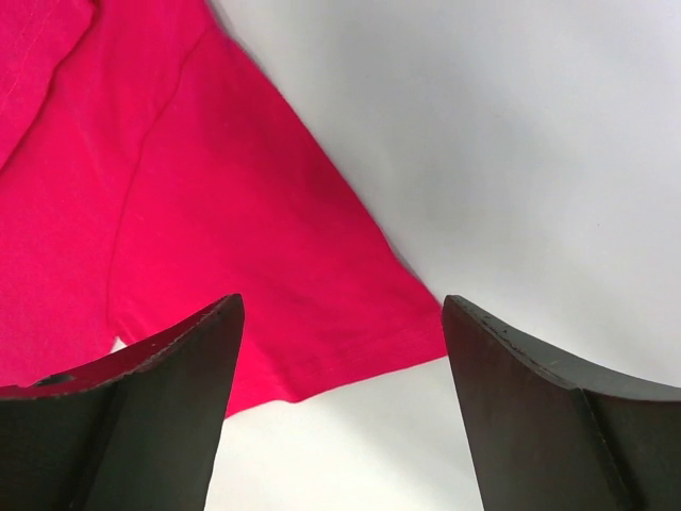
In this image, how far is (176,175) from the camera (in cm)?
20.9

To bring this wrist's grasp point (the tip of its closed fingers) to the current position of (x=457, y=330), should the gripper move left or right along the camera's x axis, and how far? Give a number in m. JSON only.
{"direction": "right", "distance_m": 0.037}

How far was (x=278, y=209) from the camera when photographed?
198 millimetres

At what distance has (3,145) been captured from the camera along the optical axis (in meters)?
0.236

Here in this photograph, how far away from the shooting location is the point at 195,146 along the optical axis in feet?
0.647

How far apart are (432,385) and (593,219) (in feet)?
0.374

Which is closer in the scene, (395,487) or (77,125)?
(77,125)

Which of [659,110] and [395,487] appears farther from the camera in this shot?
[395,487]

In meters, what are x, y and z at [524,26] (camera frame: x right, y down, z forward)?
(0.059, -0.077, 0.136)

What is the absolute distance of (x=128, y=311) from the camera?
0.271m

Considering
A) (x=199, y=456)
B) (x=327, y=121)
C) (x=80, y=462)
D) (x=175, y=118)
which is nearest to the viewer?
(x=80, y=462)

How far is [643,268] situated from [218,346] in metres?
0.159

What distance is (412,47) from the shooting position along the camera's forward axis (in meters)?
0.150

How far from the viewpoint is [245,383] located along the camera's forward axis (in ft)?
0.874

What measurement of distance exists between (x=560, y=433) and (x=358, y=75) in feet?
0.455

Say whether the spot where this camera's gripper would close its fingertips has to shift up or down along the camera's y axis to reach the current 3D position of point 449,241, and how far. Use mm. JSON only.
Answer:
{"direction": "up", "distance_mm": 24}

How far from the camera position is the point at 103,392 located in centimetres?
6.7

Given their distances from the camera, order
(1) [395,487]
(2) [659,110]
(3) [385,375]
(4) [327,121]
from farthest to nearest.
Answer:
1. (1) [395,487]
2. (3) [385,375]
3. (4) [327,121]
4. (2) [659,110]

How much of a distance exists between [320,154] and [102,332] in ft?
0.715

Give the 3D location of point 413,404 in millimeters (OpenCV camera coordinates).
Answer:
(38, 80, 230)

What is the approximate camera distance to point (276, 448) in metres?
0.288

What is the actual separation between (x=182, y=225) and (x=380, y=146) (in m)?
0.118

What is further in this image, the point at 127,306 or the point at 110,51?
the point at 127,306

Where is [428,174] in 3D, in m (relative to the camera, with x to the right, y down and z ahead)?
(0.034, -0.034, 0.169)

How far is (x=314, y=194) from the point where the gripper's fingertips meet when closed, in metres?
0.061

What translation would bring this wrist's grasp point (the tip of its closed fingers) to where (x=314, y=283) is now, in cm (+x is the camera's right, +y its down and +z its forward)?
(-1.4, -0.4, 6.1)

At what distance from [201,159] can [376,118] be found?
8.8 cm
